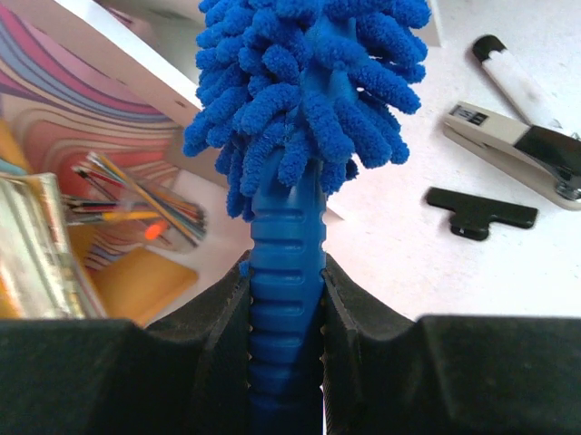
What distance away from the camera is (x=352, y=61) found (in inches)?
3.81

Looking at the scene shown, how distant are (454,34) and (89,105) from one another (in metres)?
0.52

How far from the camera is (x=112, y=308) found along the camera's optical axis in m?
0.46

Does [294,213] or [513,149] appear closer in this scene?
[294,213]

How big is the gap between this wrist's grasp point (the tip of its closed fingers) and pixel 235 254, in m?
0.36

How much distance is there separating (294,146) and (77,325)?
76mm

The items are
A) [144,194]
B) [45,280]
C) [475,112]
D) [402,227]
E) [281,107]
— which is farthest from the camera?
[144,194]

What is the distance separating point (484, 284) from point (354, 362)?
1.046ft

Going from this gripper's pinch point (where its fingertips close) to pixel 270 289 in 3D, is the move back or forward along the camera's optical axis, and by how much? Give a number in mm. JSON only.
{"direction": "back", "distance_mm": 43}

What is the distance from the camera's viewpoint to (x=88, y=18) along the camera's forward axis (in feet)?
0.56

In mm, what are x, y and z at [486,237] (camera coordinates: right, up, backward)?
(189, -20, -342)

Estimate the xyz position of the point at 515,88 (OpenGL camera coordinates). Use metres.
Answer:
(0.229, 0.132, -0.360)

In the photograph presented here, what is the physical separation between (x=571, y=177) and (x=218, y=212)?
0.42 metres

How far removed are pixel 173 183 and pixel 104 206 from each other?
177 mm

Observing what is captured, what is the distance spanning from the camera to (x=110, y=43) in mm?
188

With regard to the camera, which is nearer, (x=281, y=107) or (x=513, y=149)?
(x=281, y=107)

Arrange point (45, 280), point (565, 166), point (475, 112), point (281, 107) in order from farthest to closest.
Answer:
point (475, 112) > point (45, 280) > point (565, 166) > point (281, 107)

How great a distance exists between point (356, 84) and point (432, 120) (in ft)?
1.14

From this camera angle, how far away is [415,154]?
40.9 cm

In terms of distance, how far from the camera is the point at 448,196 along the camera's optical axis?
0.37 m

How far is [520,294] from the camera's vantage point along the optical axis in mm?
317

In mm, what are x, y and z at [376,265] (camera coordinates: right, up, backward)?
(94, -54, -392)

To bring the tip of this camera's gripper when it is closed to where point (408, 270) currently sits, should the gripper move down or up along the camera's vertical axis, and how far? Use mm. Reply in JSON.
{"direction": "down", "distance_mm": 38}

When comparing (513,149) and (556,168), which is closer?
(556,168)

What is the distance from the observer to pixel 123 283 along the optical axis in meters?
0.52

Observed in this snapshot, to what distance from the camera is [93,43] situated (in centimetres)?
21.1

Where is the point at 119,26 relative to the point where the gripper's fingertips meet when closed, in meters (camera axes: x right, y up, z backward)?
(-0.087, 0.117, -0.033)
